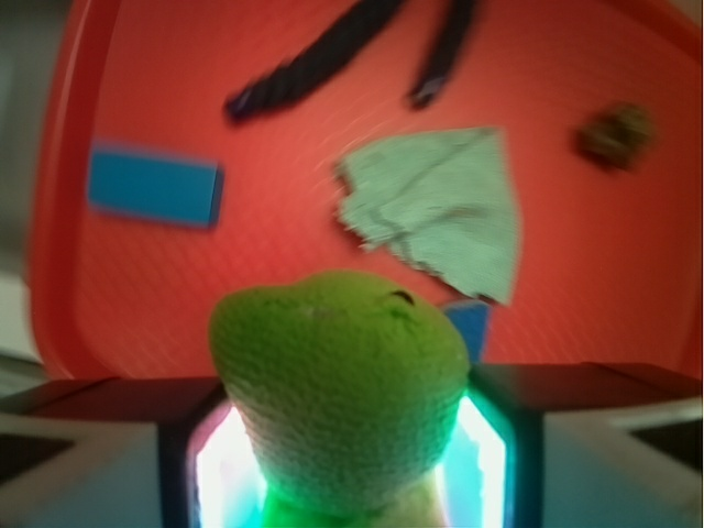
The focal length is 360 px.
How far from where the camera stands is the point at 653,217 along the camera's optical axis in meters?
0.211

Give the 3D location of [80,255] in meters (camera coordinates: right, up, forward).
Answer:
(-0.135, 0.007, 0.186)

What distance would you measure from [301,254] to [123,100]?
0.120 metres

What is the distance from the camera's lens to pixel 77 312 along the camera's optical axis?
0.191 m

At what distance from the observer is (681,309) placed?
0.222 metres

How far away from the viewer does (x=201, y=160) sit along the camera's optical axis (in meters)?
0.185

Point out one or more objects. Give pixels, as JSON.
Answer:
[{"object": "green animal", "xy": [342, 385]}]

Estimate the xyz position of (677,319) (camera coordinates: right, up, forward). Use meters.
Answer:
(0.231, -0.034, 0.223)

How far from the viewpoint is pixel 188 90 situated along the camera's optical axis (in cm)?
17.9

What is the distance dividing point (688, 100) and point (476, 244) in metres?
0.181

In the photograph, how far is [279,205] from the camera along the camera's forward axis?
191mm

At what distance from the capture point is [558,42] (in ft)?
0.628

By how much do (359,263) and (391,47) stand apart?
0.115 metres

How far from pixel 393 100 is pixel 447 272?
0.313 ft

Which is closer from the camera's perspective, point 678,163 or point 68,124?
point 68,124

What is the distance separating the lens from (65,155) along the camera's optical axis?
168 millimetres
